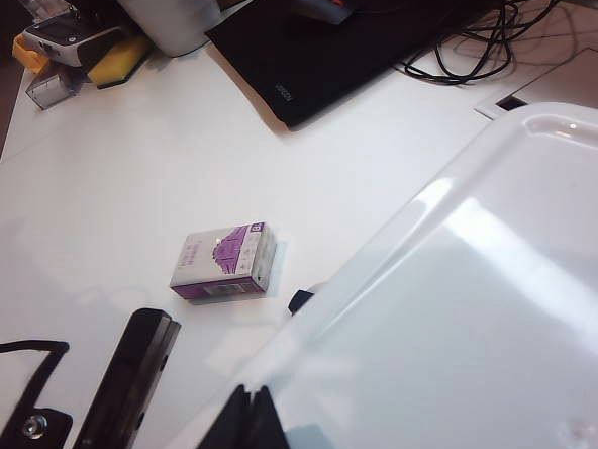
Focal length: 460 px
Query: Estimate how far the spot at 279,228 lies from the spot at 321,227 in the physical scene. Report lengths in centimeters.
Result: approx. 4 cm
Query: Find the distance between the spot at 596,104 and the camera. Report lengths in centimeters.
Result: approx. 35 cm
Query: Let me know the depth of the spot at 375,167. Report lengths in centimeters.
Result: approx. 40 cm
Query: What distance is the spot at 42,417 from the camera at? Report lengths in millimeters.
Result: approx. 164 mm
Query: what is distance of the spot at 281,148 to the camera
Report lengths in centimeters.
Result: approx. 47 cm
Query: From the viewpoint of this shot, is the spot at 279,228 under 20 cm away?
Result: no
